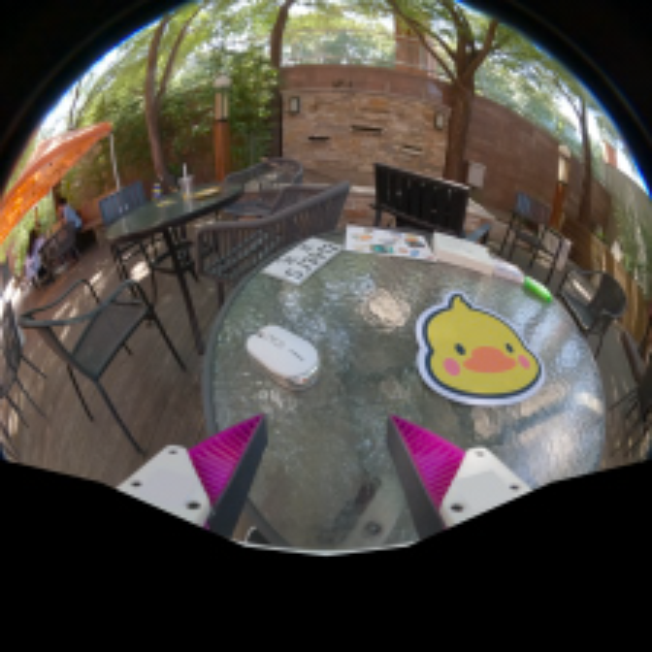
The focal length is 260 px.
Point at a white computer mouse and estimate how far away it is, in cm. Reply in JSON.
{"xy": [283, 353], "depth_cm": 28.8}
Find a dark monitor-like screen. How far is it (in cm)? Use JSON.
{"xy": [423, 199], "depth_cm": 95.4}
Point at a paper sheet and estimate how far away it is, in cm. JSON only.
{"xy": [304, 263], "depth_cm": 47.9}
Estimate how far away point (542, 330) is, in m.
0.368
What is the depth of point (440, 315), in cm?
38.3
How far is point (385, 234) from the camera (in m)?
0.613
